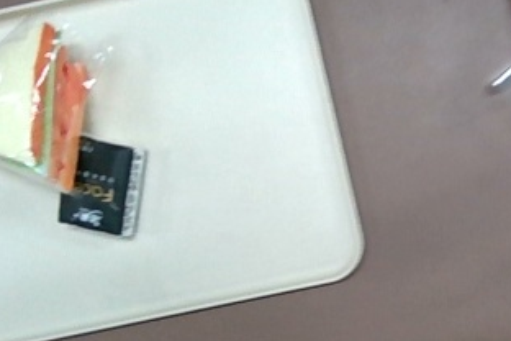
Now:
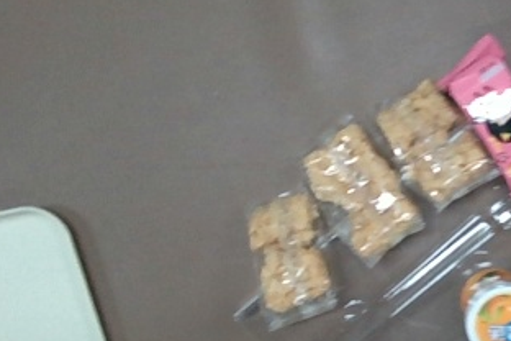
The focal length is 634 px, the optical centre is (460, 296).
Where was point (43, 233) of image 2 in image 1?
out of view
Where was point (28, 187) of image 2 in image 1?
out of view
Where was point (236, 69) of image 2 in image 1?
out of view
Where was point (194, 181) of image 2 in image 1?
out of view
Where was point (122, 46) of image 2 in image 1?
out of view
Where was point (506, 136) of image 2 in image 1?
out of view
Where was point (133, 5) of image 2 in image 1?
out of view
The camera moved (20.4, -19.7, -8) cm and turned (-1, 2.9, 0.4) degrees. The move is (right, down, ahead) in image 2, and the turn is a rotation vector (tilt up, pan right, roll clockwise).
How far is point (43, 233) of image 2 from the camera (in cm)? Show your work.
Match in image 1: out of view, so can't triangulate
Depth by eye: about 57.2 cm
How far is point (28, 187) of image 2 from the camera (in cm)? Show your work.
Match in image 1: out of view, so can't triangulate
Depth by eye: about 56.5 cm
